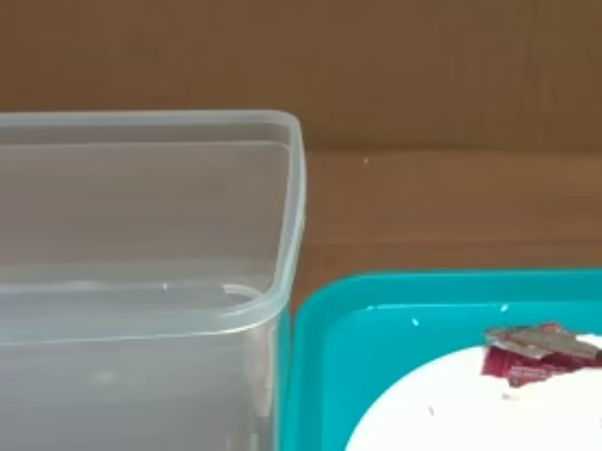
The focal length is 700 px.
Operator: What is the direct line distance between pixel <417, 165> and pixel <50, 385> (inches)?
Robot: 15.6 inches
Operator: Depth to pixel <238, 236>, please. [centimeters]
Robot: 41.5 centimeters
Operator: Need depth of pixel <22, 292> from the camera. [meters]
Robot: 0.430 meters
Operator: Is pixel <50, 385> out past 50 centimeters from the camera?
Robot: Nope
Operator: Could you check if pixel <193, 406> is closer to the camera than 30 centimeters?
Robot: Yep
